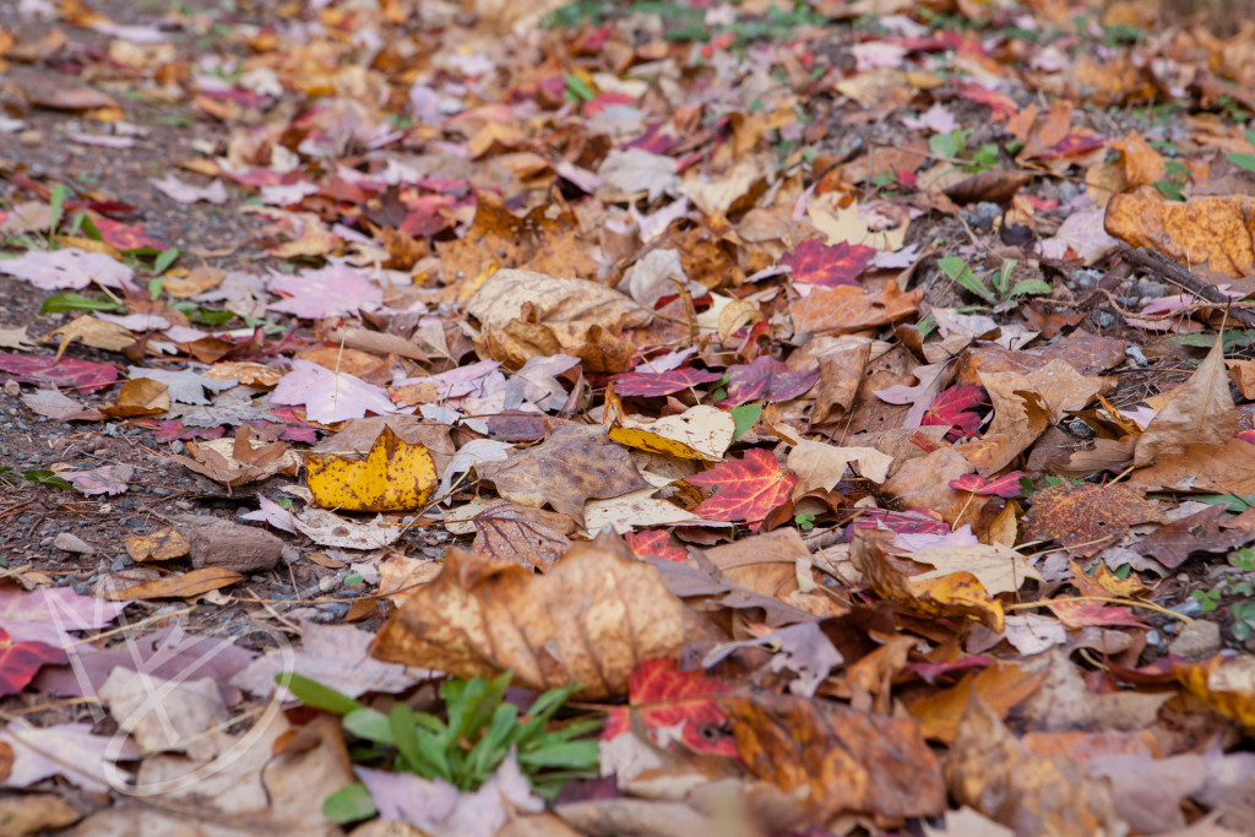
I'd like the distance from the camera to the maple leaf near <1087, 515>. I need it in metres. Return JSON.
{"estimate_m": 0.618}
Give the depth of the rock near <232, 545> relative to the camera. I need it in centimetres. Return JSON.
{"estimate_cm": 61.6}
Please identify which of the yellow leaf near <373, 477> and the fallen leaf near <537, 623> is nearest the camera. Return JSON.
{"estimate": "fallen leaf"}
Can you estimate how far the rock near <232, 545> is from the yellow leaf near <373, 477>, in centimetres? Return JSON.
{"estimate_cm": 9.7}
